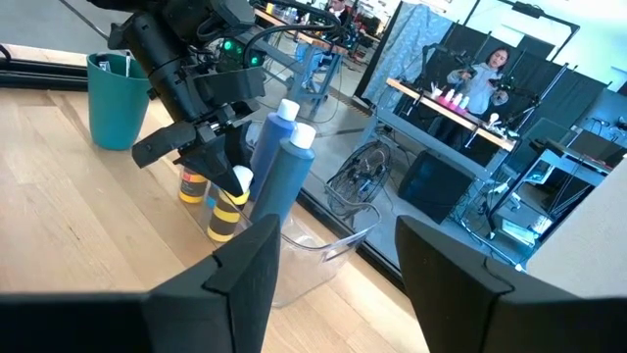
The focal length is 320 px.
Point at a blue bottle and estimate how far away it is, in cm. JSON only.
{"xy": [295, 156], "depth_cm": 38.4}
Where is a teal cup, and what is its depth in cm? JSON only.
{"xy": [119, 92], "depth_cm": 42.5}
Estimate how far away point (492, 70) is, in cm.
308.4
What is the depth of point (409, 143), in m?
3.379
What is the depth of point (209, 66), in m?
0.339
